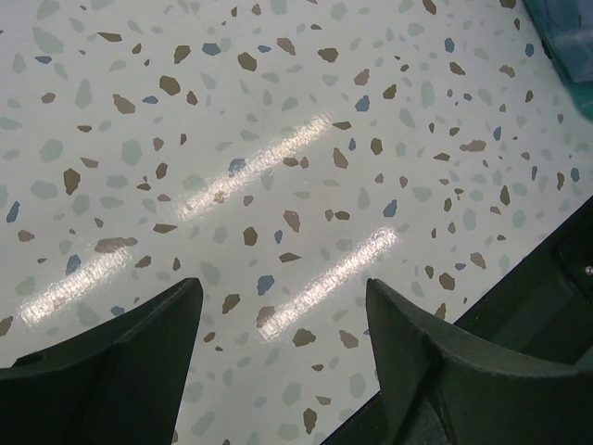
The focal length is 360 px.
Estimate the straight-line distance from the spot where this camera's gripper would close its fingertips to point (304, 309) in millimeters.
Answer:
170

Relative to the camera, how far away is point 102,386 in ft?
0.240

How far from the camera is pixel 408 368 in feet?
0.303

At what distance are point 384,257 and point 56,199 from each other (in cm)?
27.6

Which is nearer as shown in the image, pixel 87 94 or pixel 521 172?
pixel 87 94

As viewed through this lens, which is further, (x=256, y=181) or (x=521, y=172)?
(x=521, y=172)

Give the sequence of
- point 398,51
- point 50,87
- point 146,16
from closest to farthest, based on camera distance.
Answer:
point 50,87 → point 146,16 → point 398,51

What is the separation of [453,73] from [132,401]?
0.396 m

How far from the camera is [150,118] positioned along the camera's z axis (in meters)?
0.298

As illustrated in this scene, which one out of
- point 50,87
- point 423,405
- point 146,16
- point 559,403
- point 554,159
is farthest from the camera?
point 554,159

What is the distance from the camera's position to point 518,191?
37.1 cm

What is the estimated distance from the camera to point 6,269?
0.870 feet

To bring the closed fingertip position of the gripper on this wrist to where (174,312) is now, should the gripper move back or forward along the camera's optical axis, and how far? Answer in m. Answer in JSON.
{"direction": "back", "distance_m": 0.033}

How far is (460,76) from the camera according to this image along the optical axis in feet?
1.210

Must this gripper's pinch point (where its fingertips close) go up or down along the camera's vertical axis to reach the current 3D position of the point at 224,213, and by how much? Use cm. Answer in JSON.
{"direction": "up", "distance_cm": 3.4}

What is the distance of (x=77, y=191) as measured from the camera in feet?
0.920

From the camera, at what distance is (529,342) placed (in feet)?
1.153

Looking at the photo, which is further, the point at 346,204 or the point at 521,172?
the point at 521,172

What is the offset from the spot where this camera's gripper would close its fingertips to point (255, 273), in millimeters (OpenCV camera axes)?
(-32, 16, 157)

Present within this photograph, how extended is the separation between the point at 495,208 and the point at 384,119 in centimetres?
14.5

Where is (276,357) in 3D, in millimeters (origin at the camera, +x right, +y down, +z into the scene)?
(-22, 111, 302)

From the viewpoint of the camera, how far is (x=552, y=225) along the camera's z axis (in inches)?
14.81

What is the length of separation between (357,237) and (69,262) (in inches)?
9.27

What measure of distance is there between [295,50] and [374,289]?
10.77 inches

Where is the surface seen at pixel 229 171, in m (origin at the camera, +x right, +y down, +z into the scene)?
(-0.062, -0.046, 0.308)

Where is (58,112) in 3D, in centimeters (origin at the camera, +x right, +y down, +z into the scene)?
(-19.3, -8.9, 28.3)

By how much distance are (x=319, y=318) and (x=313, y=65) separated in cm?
23.0
